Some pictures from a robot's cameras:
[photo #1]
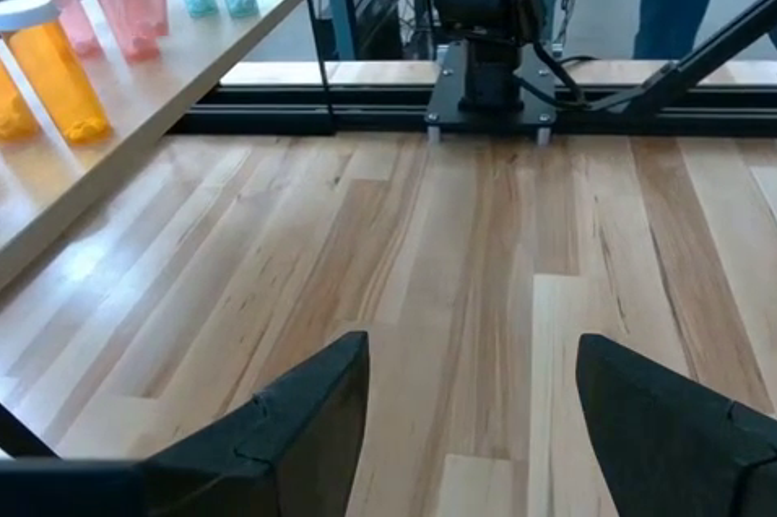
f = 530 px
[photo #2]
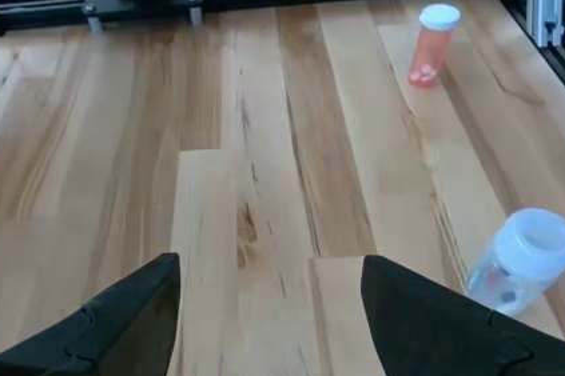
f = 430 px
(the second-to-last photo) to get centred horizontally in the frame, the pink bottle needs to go right.
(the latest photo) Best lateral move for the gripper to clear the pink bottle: left.
